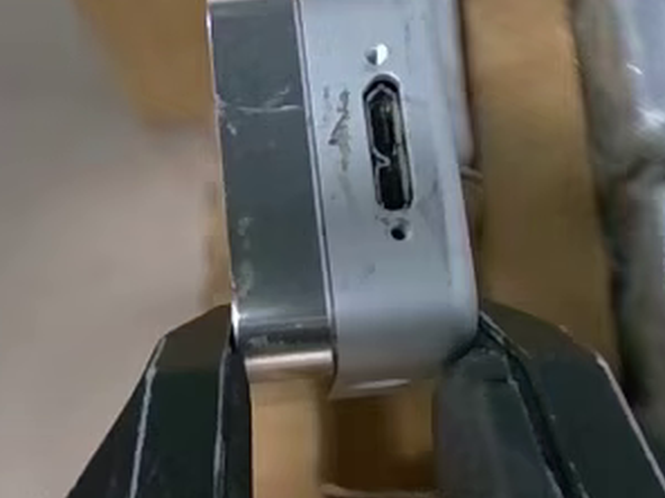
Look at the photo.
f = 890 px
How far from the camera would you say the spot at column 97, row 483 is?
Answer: Close to 7 centimeters.
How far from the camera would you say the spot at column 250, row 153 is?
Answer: Close to 9 centimeters.
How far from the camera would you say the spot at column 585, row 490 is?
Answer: Close to 6 centimeters.
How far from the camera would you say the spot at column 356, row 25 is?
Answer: Close to 9 centimeters.
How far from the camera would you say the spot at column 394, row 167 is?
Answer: Close to 9 centimeters.
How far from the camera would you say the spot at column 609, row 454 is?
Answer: Close to 7 centimeters.
